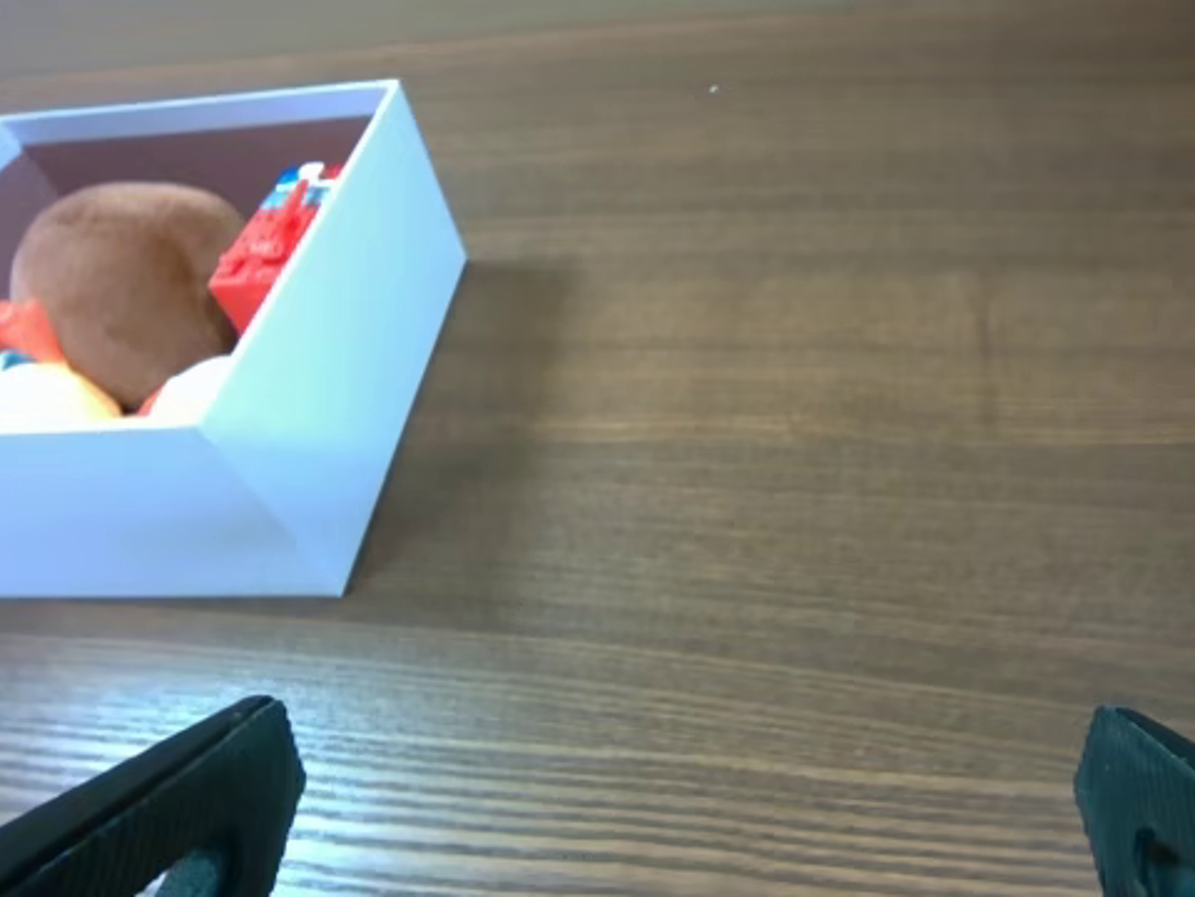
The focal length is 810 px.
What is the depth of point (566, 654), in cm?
25.4
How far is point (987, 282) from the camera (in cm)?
34.7
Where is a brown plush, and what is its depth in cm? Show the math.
Pixel: (123, 247)
Endpoints: (61, 346), (223, 202)
Span in the image = √((223 − 61)² + (346 − 202)²) = 217 px
Physical span ≈ 7.9 cm
Depth = focal length × physical span ÷ span in the image = 810 × 7.9 ÷ 217 = 29.5 cm
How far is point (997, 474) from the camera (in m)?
0.281
